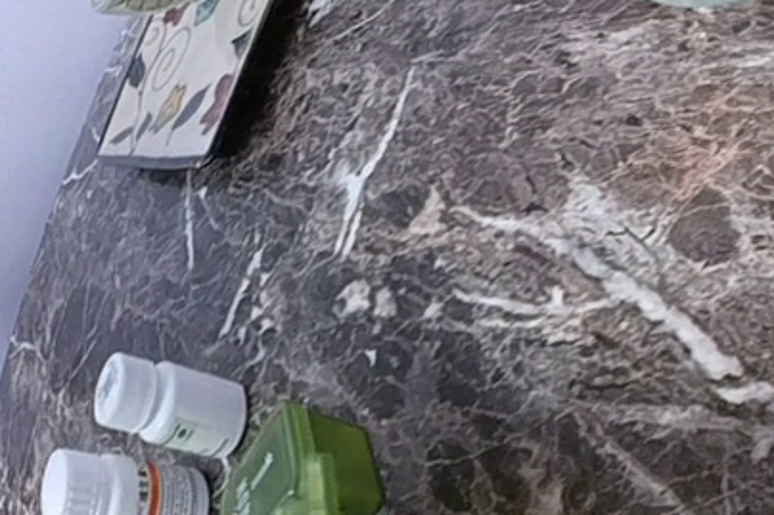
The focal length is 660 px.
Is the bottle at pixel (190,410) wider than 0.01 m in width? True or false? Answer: true
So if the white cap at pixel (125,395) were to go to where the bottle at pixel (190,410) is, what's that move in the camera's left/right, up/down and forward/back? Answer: right by 0.019 m, down by 0.006 m, forward by 0.012 m
